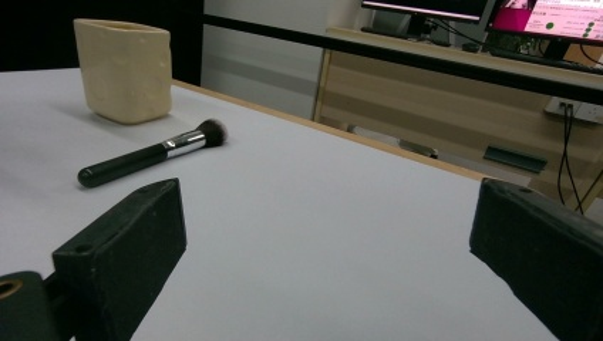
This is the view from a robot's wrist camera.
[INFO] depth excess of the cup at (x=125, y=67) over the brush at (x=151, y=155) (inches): 2
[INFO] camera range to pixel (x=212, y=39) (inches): 67
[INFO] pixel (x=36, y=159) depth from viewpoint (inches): 11
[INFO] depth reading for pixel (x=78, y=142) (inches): 13
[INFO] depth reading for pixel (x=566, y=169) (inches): 47
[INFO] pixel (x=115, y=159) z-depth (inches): 11
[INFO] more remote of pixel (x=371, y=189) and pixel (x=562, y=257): pixel (x=371, y=189)
